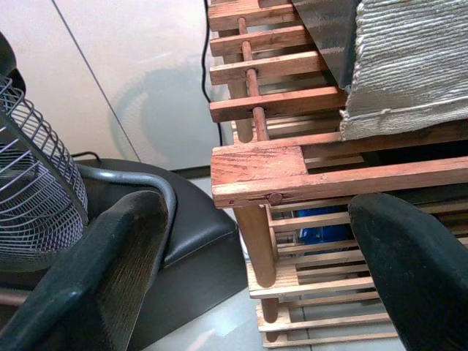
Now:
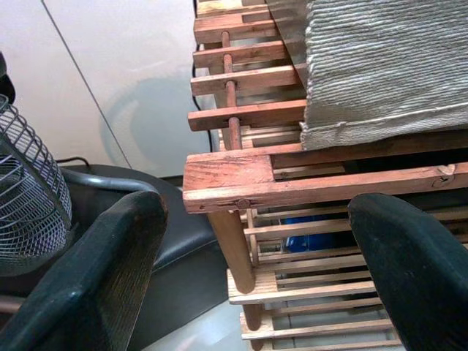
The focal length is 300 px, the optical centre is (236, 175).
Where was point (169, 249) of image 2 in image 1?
[183, 242]
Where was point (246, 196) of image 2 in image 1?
[278, 190]
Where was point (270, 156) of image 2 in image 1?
[300, 147]
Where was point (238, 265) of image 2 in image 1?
[261, 258]
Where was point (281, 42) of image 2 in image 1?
[303, 27]
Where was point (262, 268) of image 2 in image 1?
[283, 261]
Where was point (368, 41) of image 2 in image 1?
[424, 17]
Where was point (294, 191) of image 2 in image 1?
[330, 183]
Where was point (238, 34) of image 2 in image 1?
[254, 19]
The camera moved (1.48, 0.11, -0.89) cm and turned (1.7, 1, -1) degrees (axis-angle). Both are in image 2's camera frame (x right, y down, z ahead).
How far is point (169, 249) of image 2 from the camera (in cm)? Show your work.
In image 1: (183, 242)
Lens distortion: small
With the camera's turn undone = (183, 242) rotated by (-1.7, -1, 1) degrees = (176, 251)
Shift in x = 176 - 169 = 7 px, too small to triangulate
Depth by eye ≈ 51.4 cm
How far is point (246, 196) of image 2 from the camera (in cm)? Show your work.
In image 1: (278, 190)
Lens distortion: small
With the camera's turn undone = (278, 190) rotated by (-1.7, -1, 1) degrees = (272, 200)
Shift in x = 272 - 246 = 26 px
Pixels from centre = 272 - 236 = 36 px
Depth = (focal length × move right - pixels from centre × move ahead) / shift = (300 × 1.48 - 36 × (-0.89)) / 26 = (444 - (-32.04)) / 26 = 476.04 / 26 = 18.3 cm
